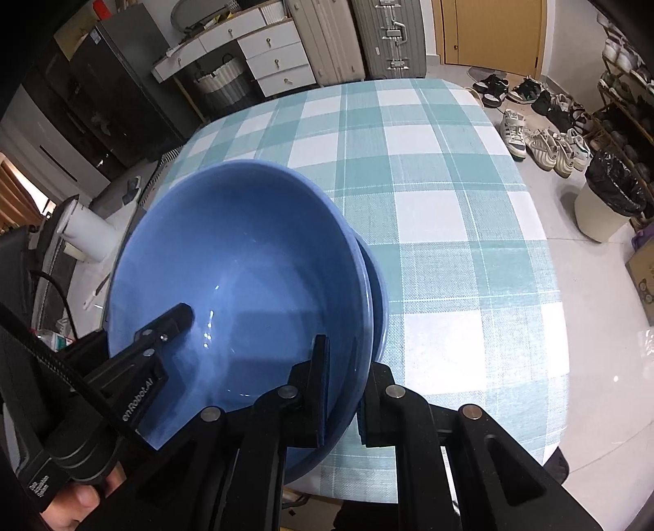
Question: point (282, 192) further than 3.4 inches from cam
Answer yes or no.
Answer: yes

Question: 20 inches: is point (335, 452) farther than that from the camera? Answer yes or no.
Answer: no

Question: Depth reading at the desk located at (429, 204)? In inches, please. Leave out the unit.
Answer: 10.7

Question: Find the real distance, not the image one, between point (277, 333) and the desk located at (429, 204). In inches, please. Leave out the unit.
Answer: 8.7

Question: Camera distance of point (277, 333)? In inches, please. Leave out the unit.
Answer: 6.7

